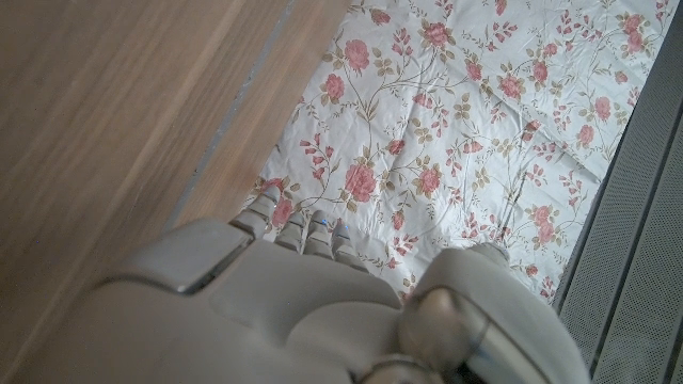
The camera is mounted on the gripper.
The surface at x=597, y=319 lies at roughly 1.08 metres from the camera.
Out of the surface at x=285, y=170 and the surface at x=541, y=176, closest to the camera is the surface at x=285, y=170.
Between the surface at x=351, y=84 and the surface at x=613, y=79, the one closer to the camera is the surface at x=351, y=84.
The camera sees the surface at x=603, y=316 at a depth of 1.06 metres.
